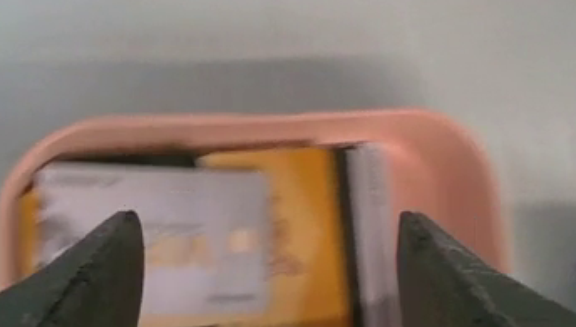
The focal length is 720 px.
Query: Measure how far pixel (46, 202) and pixel (287, 12) are from each other. (Unit: centimetres)
Result: 13.1 centimeters
Query: How much distance separates the camera from pixel (46, 202) in centimetres?
Result: 25.8 centimeters
Query: Depth check: is pixel (37, 225) in front of pixel (190, 79) from the camera's point of view?
Result: yes
